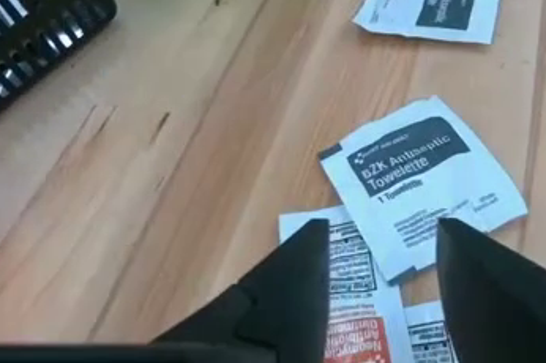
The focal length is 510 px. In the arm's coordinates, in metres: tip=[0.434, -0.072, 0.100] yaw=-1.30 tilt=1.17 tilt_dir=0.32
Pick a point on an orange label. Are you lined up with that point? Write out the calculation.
Orange label: at (359, 357)
Spot straight below the gripper: (394, 340)
Offset right in the image ~ -0.010 m
Offset up in the image ~ -0.003 m
Image right, in the arm's axes = (cos(yaw), sin(yaw)) = (cos(-1.30), sin(-1.30)) = (0.267, -0.964)
Image up, in the arm's axes = (-sin(yaw), cos(yaw)) = (0.964, 0.267)
Move = offset right * image right + offset up * image up = -0.010 * (0.267, -0.964) + (-0.003) * (0.964, 0.267) = (-0.006, 0.009) m
Target = tip + move = (0.434, -0.072) + (-0.006, 0.009) = (0.428, -0.063) m
Distance to move = sqrt((-0.006)**2 + 0.009**2) = 0.011 m
Lined up (within 0.02 m)? 0.011 < 0.02, so yes
